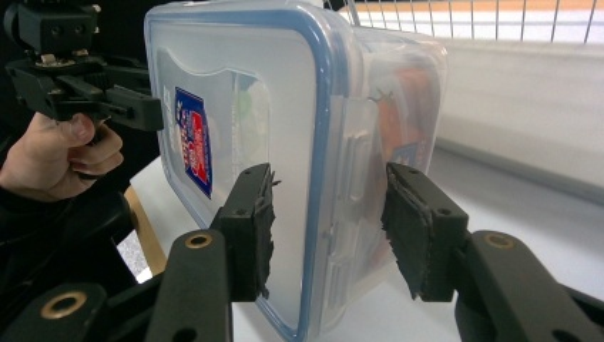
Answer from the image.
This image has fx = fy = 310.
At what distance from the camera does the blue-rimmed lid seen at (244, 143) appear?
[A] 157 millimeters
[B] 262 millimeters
[A]
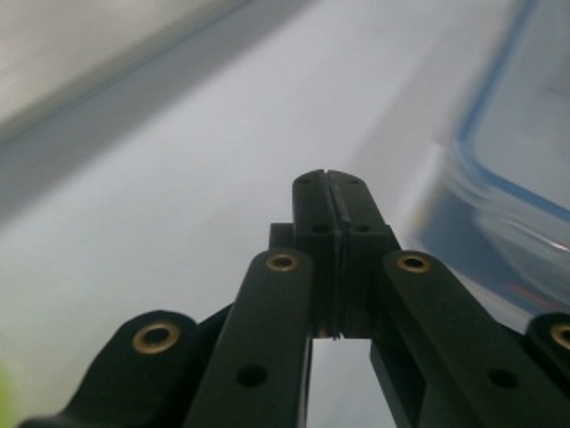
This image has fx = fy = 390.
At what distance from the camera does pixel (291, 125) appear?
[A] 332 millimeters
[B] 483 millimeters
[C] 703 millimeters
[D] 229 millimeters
[D]
